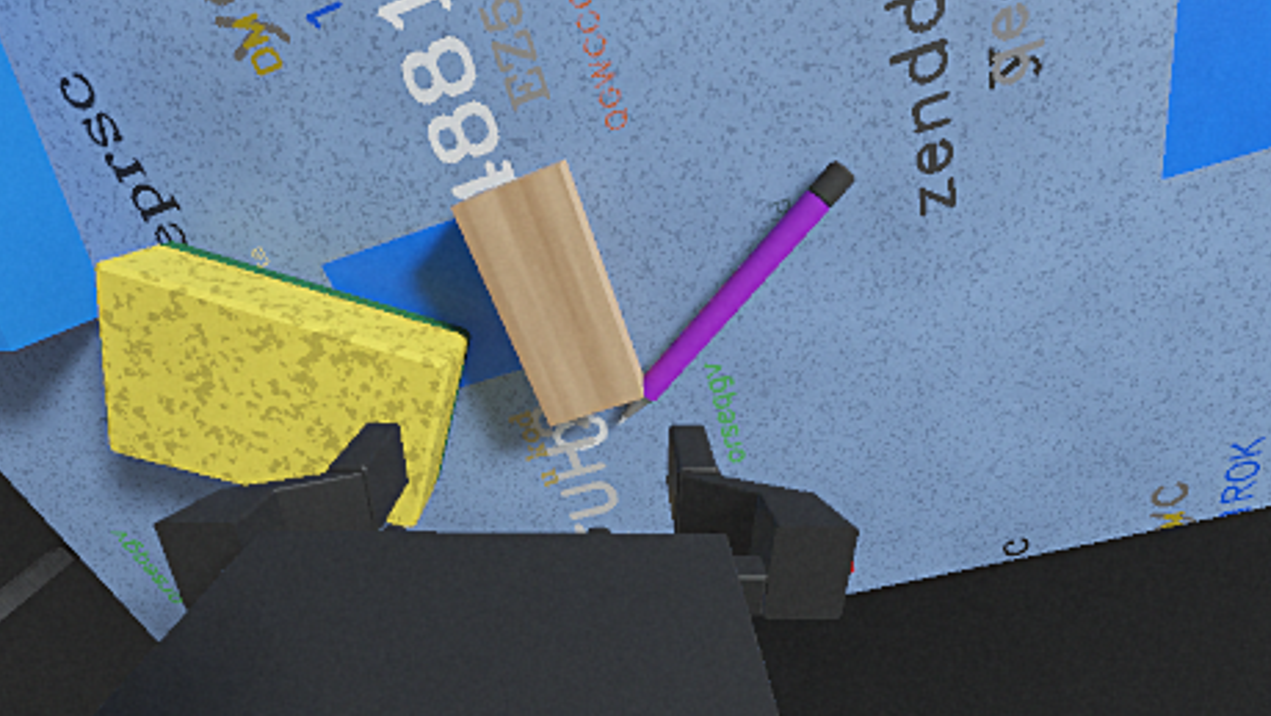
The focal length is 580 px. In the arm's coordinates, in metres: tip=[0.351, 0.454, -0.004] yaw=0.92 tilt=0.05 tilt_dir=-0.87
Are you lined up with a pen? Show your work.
Pen: at (744, 283)
Where the gripper would land: (558, 360)
Offset right in the picture ~ 0.064 m
Offset up in the picture ~ 0.025 m
Picture right, in the arm's axes = (cos(yaw), sin(yaw)) = (cos(0.92), sin(0.92)) = (0.606, 0.796)
Picture up, in the arm's axes = (-sin(yaw), cos(yaw)) = (-0.796, 0.606)
Move = offset right * picture right + offset up * picture up = 0.064 * (0.606, 0.796) + 0.025 * (-0.796, 0.606) = (0.019, 0.066) m
New position = tip + move = (0.351, 0.454) + (0.019, 0.066) = (0.370, 0.520) m
Length of the move = sqrt(0.019**2 + 0.066**2) = 0.069 m
Lined up (within 0.02 m)? 0.069 >= 0.02, so no
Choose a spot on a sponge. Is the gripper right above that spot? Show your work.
Sponge: at (266, 371)
Where the gripper would land: (558, 360)
Offset right in the picture ~ -0.096 m
Offset up in the picture ~ -0.001 m
Picture right, in the arm's axes = (cos(yaw), sin(yaw)) = (cos(0.92), sin(0.92)) = (0.606, 0.796)
Picture up, in the arm's axes = (-sin(yaw), cos(yaw)) = (-0.796, 0.606)
Move = offset right * picture right + offset up * picture up = -0.096 * (0.606, 0.796) + (-0.001) * (-0.796, 0.606) = (-0.057, -0.077) m
New position = tip + move = (0.351, 0.454) + (-0.057, -0.077) = (0.294, 0.377) m
Length of the move = sqrt((-0.057)**2 + (-0.077)**2) = 0.096 m
Lined up (within 0.02 m)? 0.096 >= 0.02, so no
